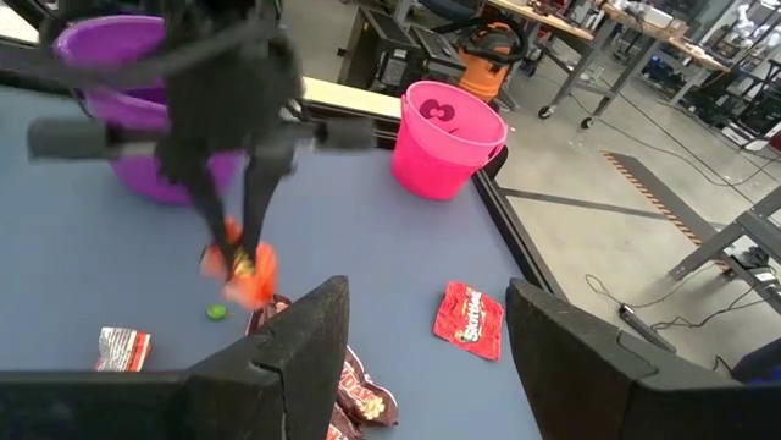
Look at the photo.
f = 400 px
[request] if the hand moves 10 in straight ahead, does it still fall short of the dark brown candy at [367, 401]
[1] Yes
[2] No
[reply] 2
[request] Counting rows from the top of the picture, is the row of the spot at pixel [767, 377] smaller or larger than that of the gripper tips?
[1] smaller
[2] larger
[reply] 2
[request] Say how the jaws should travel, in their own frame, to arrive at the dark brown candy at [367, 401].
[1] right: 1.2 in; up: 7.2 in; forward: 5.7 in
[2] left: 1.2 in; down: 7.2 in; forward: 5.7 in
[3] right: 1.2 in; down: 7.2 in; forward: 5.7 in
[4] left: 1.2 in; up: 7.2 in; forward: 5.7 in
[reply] 2
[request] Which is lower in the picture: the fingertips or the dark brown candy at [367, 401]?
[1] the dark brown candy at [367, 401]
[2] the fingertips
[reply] 1
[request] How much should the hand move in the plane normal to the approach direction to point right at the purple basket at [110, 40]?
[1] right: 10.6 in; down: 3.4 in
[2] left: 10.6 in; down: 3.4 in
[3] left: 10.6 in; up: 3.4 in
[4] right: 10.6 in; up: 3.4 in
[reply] 3
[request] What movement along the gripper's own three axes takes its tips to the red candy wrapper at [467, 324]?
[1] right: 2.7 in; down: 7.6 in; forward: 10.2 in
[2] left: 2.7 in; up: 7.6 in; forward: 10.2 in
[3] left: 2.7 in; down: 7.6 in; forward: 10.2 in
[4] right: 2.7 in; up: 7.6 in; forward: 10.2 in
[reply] 1
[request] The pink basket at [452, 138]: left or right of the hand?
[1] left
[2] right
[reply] 2
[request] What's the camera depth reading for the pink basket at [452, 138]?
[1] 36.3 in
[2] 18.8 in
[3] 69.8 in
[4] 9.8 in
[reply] 2
